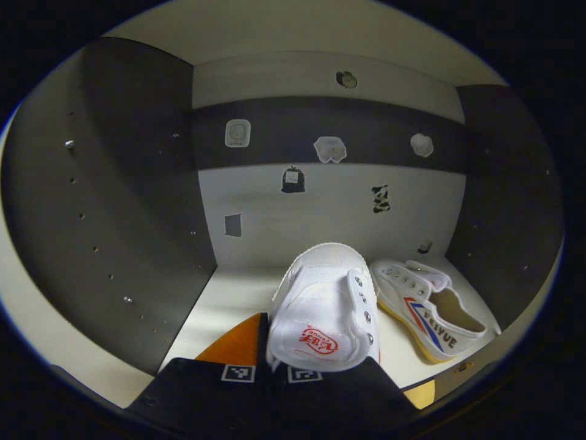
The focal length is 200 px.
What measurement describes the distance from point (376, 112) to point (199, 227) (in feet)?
1.134

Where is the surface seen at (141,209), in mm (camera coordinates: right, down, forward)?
(-146, -12, 147)

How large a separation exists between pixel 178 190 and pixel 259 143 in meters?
0.138

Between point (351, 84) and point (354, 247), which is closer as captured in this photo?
point (351, 84)

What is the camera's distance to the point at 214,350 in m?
0.079

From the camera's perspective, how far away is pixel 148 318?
5.26 inches

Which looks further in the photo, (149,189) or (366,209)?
(366,209)

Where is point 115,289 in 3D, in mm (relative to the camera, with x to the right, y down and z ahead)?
(-145, 67, 101)

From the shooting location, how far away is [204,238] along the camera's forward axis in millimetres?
299

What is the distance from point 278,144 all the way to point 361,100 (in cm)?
15.5

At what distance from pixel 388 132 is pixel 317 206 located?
0.179 m

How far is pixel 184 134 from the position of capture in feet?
0.712

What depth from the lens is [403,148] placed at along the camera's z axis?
0.254 meters

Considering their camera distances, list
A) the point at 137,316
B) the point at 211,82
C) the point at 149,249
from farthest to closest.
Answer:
the point at 211,82 > the point at 149,249 > the point at 137,316

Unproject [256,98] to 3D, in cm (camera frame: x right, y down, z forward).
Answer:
(-4.9, -20.7, 23.4)

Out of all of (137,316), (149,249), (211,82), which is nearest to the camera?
(137,316)

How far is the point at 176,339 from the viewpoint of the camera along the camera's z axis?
170 millimetres

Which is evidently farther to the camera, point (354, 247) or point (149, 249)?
point (354, 247)

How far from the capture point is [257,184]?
0.288 metres

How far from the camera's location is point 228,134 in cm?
25.7

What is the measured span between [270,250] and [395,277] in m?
0.208

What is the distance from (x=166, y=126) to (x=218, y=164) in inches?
4.44

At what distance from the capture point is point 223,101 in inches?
9.22
